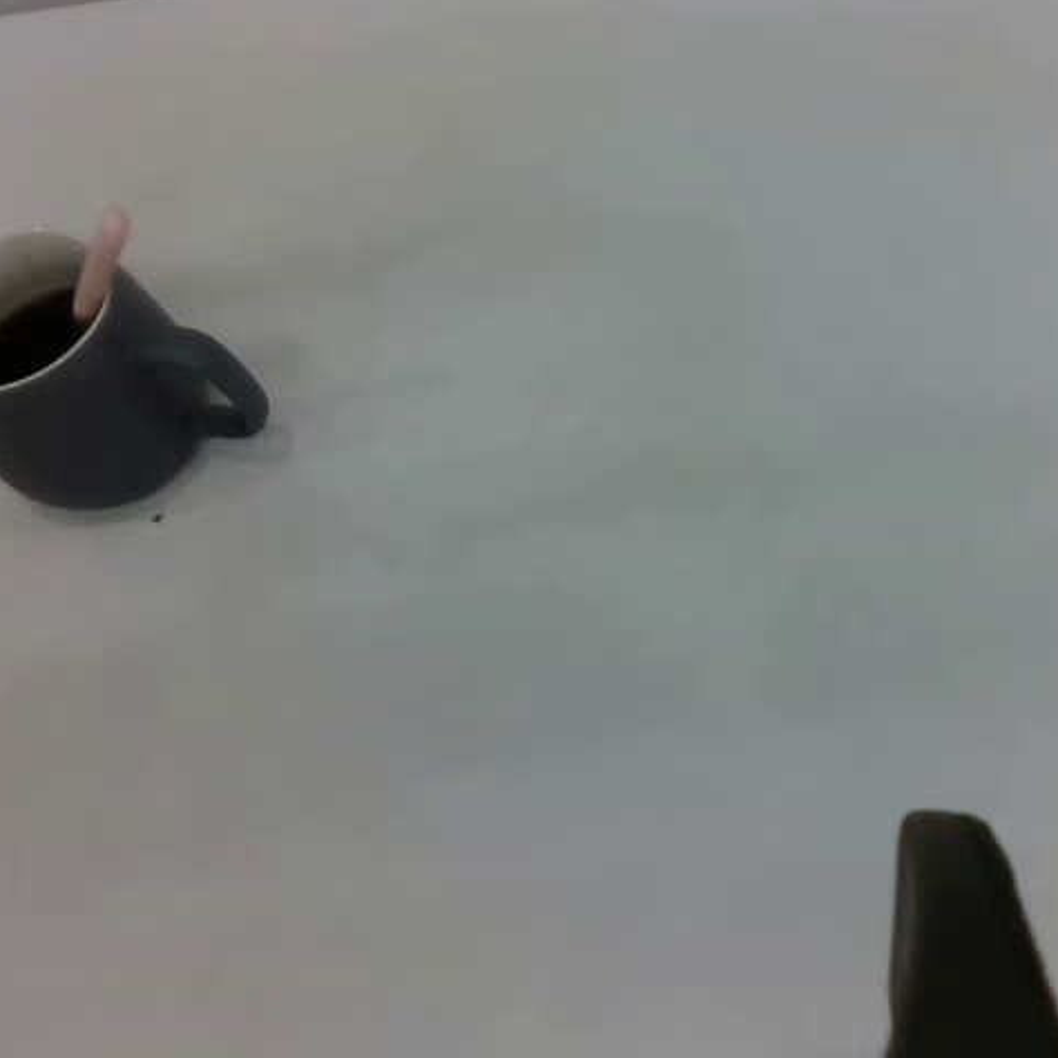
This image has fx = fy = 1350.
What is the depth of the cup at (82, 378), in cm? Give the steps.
Physical size ≈ 9.2 cm
Endpoints: (5, 479), (147, 295)
Apparent size = √((147 - 5)² + (479 - 295)²) = 232 px
Distance from the camera = focal length × physical size / apparent size = 1350 × 9.2 / 232 = 53.5 cm
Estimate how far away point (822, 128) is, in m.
0.645
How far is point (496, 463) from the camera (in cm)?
56.7
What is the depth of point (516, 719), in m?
0.509
